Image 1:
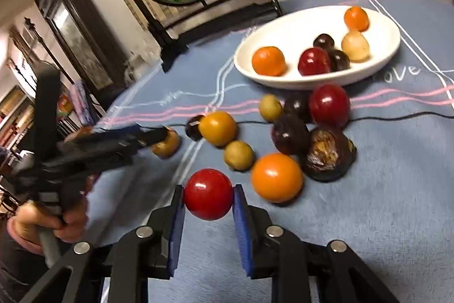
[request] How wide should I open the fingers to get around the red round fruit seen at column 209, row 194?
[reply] About 2.7 centimeters, judging by the image.
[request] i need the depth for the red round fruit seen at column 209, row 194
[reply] Depth: 11.0 centimeters.
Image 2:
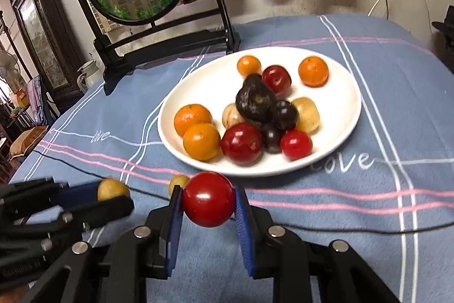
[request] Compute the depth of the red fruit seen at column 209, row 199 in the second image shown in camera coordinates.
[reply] Maybe 10.3 centimeters.
